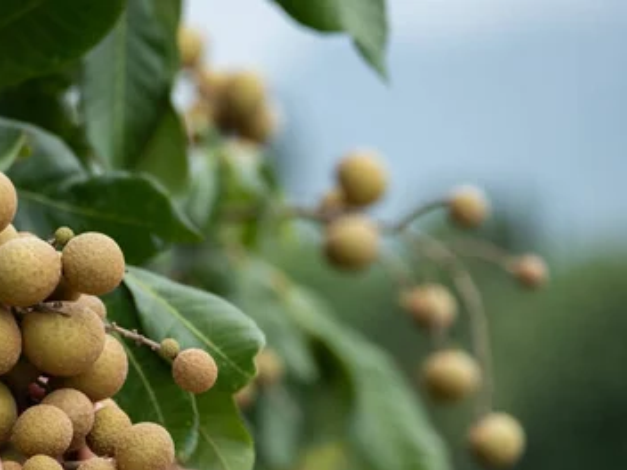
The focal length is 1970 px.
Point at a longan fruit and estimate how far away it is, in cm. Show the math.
Position in the image: (63, 340)
Endpoints: (22, 339), (104, 342)
Size in the image = sqrt((104 - 22)^2 + (342 - 339)^2) = 82 px
Physical size ≈ 2.7 cm
Distance from the camera = focal length * physical size / size in the image = 1970 * 2.7 / 82 = 64.9 cm
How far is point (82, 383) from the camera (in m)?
0.66
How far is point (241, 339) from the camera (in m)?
0.75
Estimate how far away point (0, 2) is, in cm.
83.9
